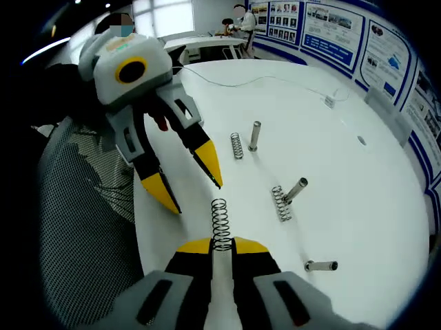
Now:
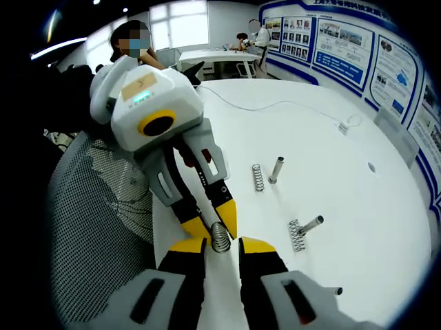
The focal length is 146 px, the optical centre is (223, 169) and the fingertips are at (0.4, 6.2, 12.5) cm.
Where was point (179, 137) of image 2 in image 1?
[152, 92]
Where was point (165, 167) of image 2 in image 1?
[133, 125]
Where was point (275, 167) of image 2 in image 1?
[253, 133]
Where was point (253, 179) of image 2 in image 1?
[232, 147]
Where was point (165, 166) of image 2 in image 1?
[132, 123]
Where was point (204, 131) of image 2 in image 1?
[175, 85]
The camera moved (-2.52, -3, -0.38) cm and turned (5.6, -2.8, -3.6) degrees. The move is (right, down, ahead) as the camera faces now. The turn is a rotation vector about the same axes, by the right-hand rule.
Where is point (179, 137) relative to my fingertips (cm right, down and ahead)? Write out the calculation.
Same point in image 1: (152, 92)
Lens distortion: too large to triangulate
Depth by eye ~ 13.7 cm
Right of the camera ~ -4.3 cm
Down from the camera ~ -3.3 cm
Offset = (right, down, depth) - fingertips = (-4.3, -3.3, 13.7) - (0.4, 6.2, 12.5) = (-4.7, -9.5, 1.2) cm
Between the fingers? no
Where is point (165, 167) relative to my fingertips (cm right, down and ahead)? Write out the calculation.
Same point in image 1: (133, 125)
Lens distortion: too large to triangulate
Depth by eye ~ 13.3 cm
Right of the camera ~ -5.6 cm
Down from the camera ~ -0.2 cm
Offset = (right, down, depth) - fingertips = (-5.6, -0.2, 13.3) - (0.4, 6.2, 12.5) = (-6.0, -6.4, 0.8) cm
Between the fingers? no
